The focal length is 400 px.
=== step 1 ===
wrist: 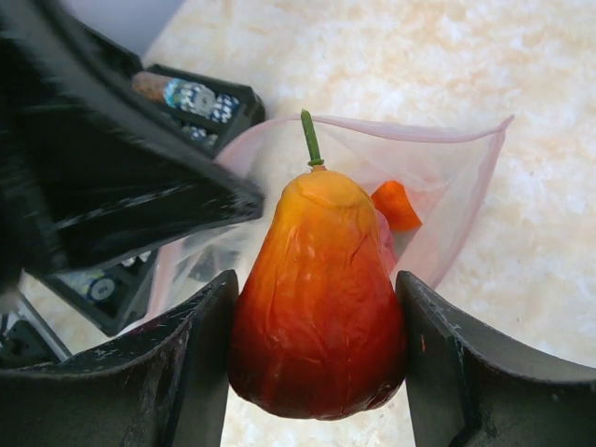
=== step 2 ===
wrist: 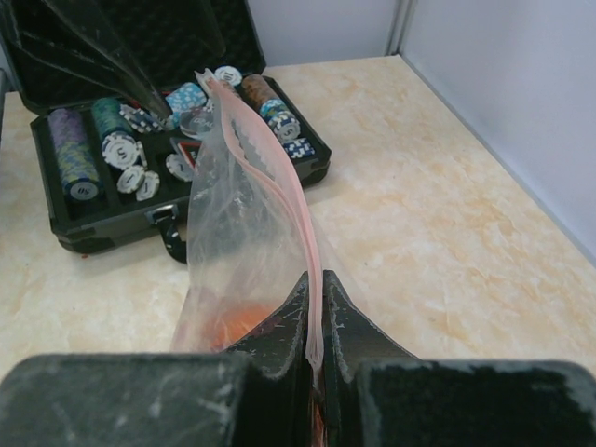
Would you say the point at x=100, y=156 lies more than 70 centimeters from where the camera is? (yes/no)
no
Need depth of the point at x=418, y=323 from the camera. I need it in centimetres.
approx. 44.4 centimeters
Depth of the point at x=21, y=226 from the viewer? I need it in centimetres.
approx. 49.3 centimeters
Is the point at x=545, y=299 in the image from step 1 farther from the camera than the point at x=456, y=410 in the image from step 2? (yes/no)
yes
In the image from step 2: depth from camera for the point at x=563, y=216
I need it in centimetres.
approx. 57.2 centimeters
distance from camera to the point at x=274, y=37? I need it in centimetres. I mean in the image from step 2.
approx. 77.9 centimeters
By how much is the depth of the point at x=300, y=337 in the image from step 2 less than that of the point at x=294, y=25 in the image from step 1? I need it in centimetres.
49.5 centimeters
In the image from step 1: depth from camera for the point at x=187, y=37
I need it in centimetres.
approx. 67.5 centimeters
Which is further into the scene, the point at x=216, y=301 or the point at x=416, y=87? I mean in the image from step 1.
the point at x=416, y=87
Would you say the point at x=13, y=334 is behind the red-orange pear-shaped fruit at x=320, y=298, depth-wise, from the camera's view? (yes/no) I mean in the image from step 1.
yes
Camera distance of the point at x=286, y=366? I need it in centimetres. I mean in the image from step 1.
approx. 10.6 centimeters
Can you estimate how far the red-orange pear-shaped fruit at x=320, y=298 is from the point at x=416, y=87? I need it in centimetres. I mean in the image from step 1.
approx. 42.1 centimeters
